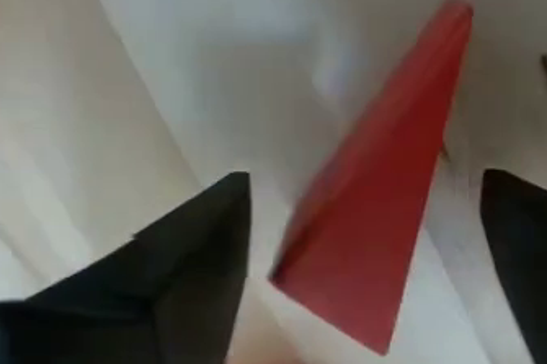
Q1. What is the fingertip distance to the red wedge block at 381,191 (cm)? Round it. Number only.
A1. 2

